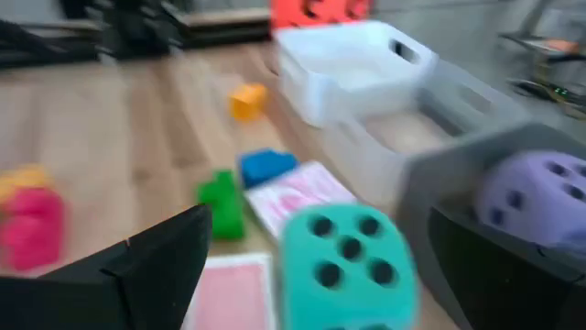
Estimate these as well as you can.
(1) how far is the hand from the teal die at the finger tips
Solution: 83 mm
